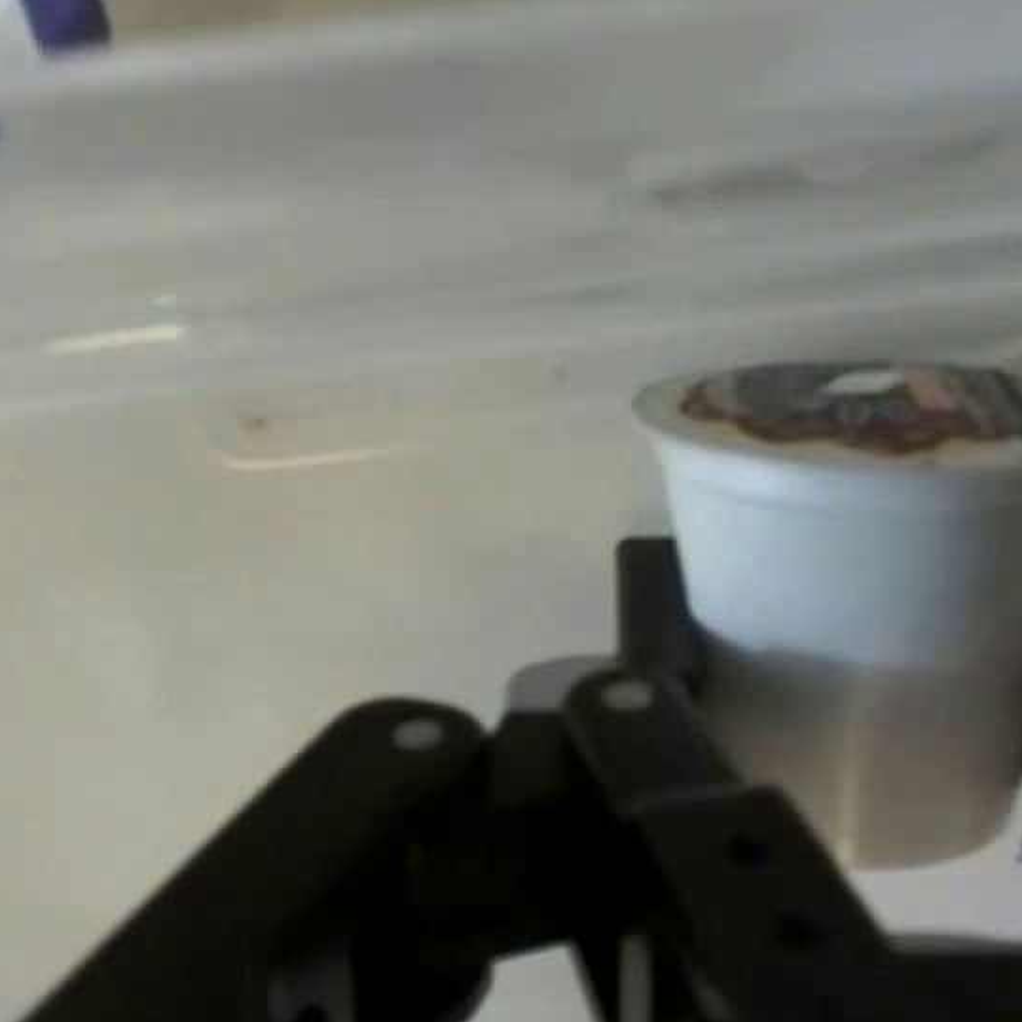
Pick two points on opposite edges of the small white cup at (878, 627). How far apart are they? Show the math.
Physical size ≈ 5.9 cm
Edges: (878, 359), (878, 869)
Size in pixels = 869 - 359 = 510 px
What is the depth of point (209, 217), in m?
0.185
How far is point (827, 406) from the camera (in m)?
0.154
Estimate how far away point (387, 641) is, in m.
0.190
